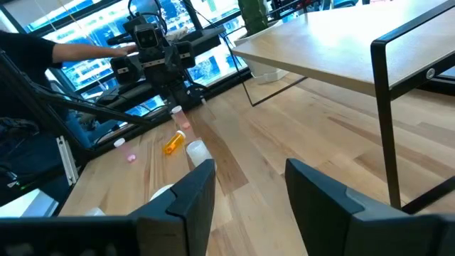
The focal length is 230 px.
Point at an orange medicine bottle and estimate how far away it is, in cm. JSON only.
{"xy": [178, 141], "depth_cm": 55.3}
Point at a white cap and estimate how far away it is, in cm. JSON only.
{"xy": [178, 109], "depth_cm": 60.9}
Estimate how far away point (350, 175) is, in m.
0.29
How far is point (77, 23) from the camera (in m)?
2.96
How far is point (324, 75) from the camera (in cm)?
22.0
